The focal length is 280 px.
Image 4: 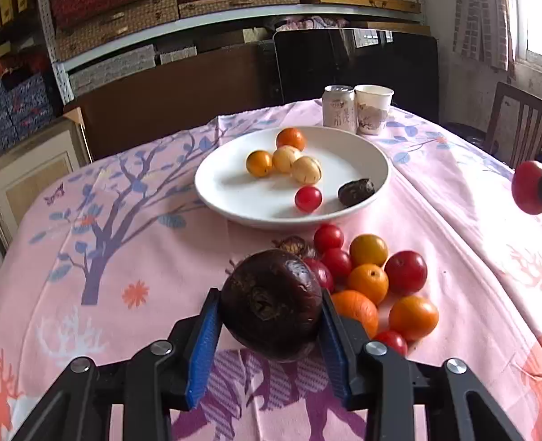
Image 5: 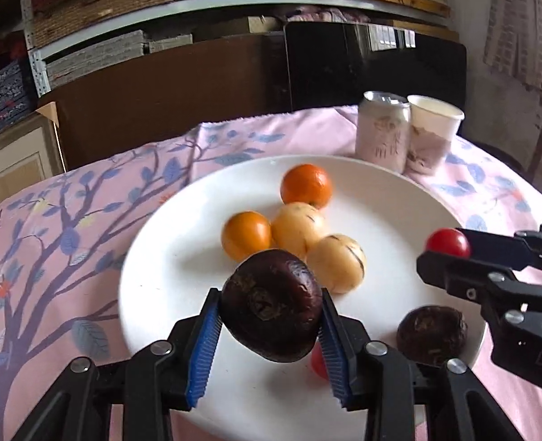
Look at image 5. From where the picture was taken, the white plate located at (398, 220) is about 22.7 centimeters away.
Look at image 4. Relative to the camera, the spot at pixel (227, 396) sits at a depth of 17.2 centimeters.
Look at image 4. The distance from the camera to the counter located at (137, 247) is 30.6 centimeters.
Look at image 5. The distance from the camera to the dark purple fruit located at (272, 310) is 10.0 centimeters.
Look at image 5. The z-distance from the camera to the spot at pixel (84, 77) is 72.0 centimeters.
